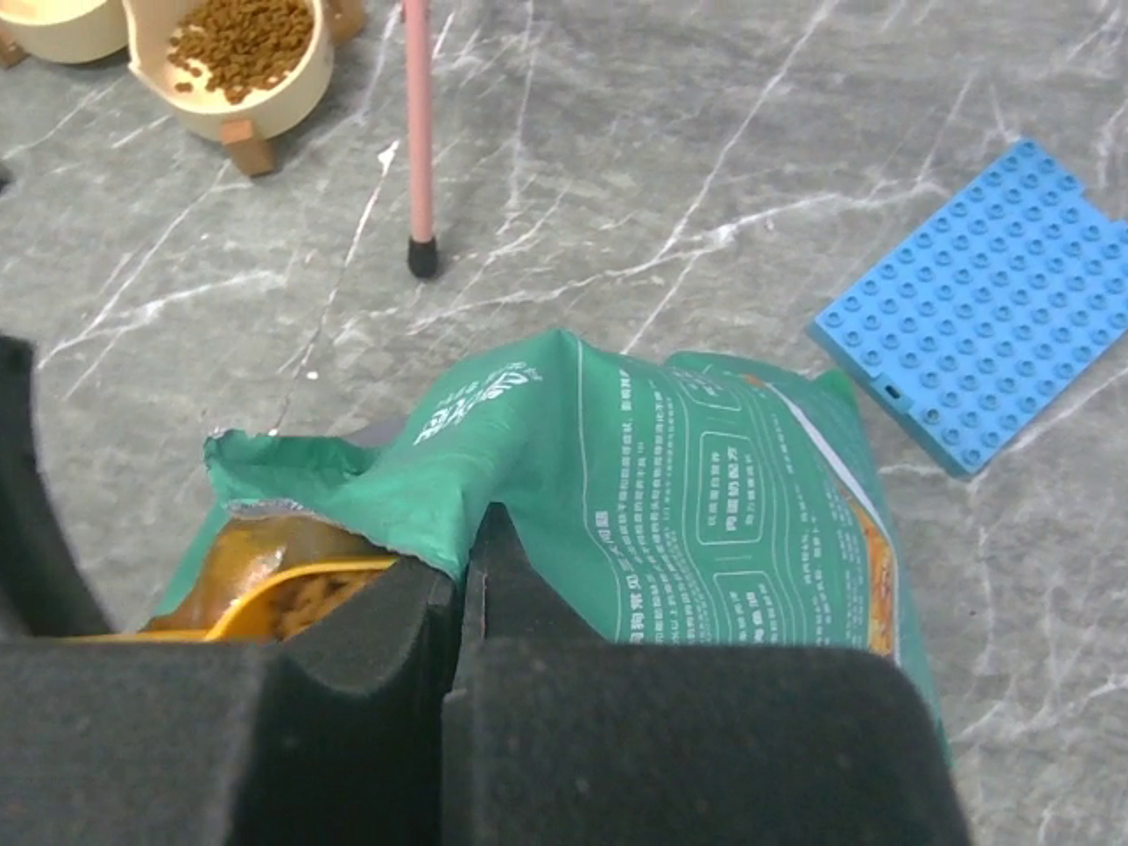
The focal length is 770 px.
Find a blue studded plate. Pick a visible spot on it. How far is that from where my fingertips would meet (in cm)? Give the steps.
Where the fingertips would meet: pixel (472, 515), depth ≈ 14.9 cm
Blue studded plate: pixel (996, 300), depth ≈ 46.3 cm
Forward = object depth − fingertip depth = 46.3 − 14.9 = 31.4 cm
Right of the fingertips ≈ 30.8 cm
Down from the fingertips ≈ -9.1 cm
Distance = √(forward² + right² + down²) = √(31.4² + 30.8² + (-9.1)²) = 44.9 cm
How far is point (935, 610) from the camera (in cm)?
44.3
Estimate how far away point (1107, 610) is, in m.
0.439
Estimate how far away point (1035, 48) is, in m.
0.522
